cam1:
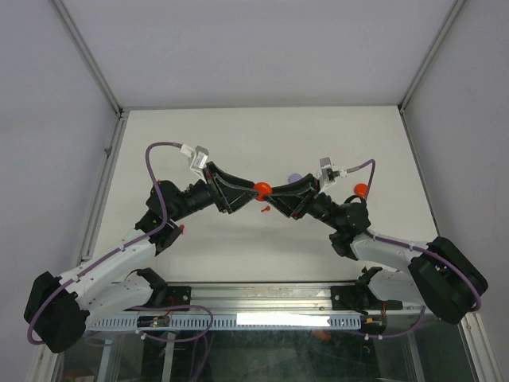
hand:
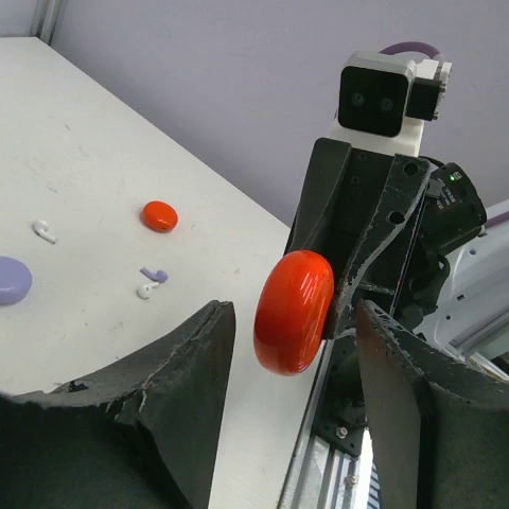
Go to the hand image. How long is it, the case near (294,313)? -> 5cm
